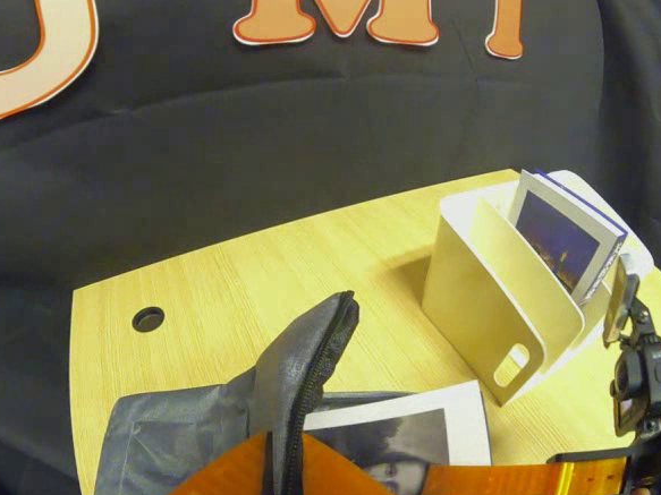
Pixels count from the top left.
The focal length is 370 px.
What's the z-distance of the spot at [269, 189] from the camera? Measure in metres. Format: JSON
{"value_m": 0.655}
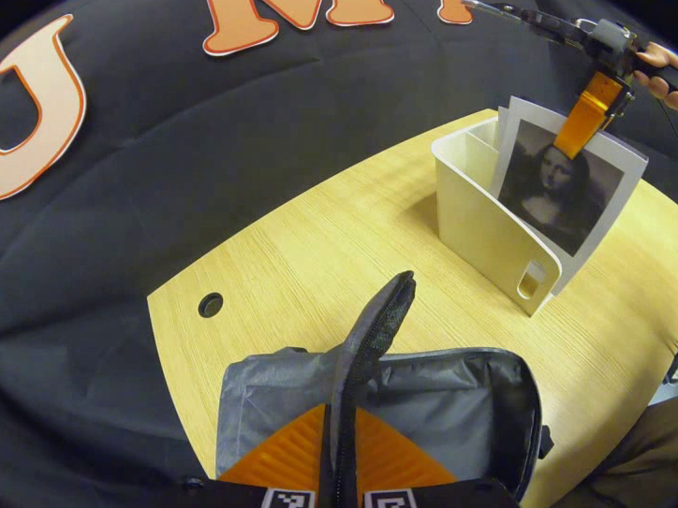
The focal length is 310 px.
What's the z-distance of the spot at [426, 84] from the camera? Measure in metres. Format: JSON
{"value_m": 0.611}
